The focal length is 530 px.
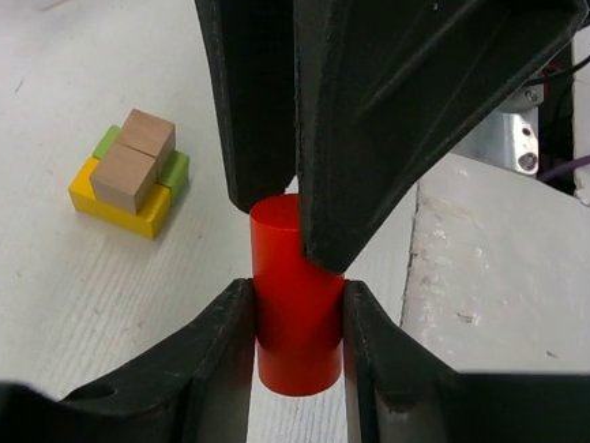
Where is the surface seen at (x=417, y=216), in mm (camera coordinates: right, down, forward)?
(87, -4, 372)

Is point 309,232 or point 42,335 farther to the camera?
point 42,335

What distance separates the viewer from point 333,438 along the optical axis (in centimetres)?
29.6

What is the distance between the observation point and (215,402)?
0.289 ft

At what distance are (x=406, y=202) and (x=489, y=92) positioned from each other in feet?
0.810

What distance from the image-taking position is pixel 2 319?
29.8cm

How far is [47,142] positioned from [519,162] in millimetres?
342

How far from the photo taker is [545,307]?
34.8cm

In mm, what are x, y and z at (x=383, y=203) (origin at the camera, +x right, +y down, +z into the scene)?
(22, -4, 132)

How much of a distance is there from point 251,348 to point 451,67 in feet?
0.280

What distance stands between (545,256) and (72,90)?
0.351 m

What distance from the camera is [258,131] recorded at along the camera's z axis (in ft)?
0.506

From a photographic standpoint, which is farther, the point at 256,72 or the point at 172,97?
the point at 172,97

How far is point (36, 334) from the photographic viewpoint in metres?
0.298

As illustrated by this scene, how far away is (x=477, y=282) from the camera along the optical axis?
0.352 m

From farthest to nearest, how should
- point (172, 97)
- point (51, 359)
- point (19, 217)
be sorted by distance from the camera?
point (172, 97), point (19, 217), point (51, 359)

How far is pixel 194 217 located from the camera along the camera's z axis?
346 mm

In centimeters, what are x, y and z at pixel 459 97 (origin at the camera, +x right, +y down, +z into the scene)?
(4.2, -3.1, 13.2)

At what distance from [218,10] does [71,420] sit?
11.8 centimetres

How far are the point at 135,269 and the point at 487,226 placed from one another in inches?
9.44

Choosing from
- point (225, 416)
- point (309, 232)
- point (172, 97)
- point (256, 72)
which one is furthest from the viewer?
point (172, 97)

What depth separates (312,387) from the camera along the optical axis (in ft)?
0.496
